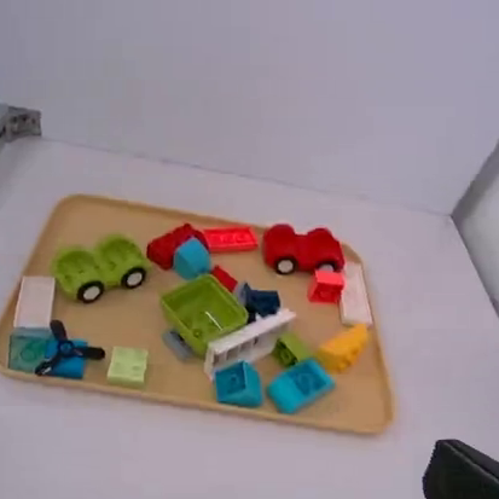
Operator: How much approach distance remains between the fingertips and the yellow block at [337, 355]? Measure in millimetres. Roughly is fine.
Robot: Estimated 312mm.
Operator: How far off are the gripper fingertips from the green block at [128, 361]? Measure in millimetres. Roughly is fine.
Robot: Something like 330mm.
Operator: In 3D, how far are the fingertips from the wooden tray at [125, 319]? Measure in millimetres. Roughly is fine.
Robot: Close to 387mm.
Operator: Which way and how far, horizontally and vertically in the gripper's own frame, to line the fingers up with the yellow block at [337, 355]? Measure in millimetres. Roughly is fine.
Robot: Go 128mm to the right and 176mm down.
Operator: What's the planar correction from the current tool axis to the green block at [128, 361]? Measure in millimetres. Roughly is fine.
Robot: In the gripper's frame, pointing the fingers straight at the green block at [128, 361] calls for a shift of 66mm to the left and 162mm down.
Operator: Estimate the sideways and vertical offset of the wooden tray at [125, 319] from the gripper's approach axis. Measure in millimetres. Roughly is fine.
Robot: It's 78mm to the left and 156mm down in the gripper's frame.
